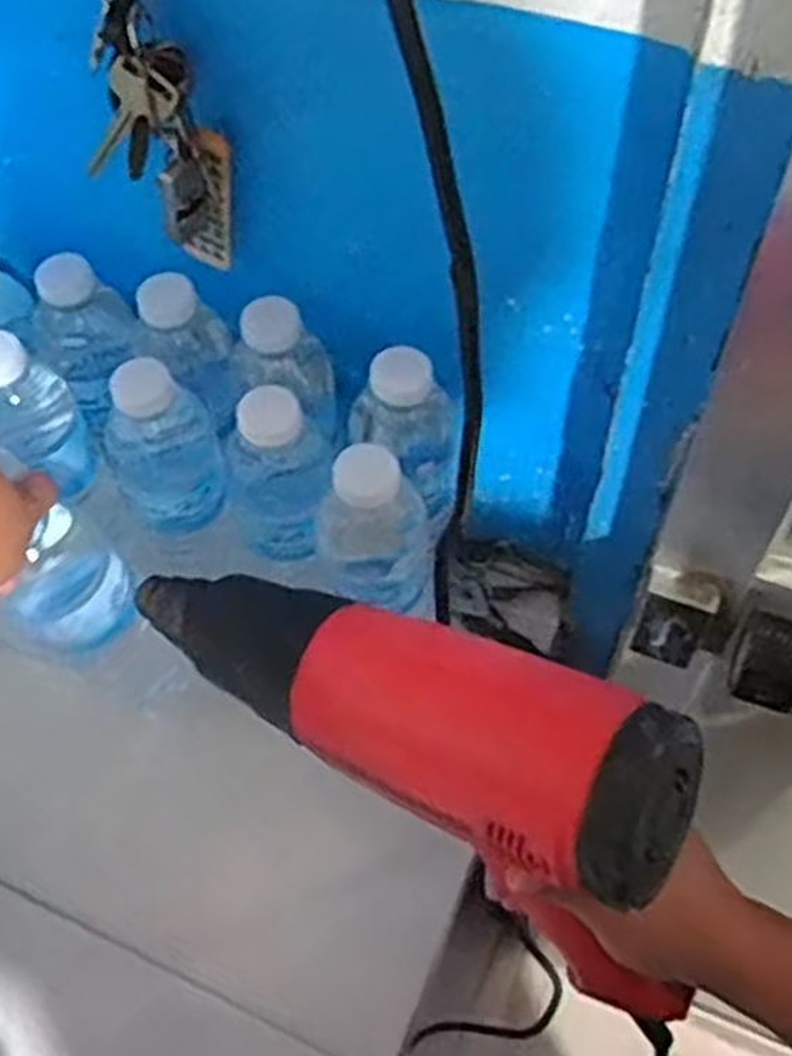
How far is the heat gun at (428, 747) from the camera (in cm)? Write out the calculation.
Edges: (153, 578), (682, 1019)
Real span: about 30.9 cm
Span in pixels = sqrt((682 - 153)^2 + (1019 - 578)^2) = 689 px
Focal length: about 1040 px
Depth = focal length * real span / span in pixels = 1040 * 30.9 / 689 = 46.6 cm
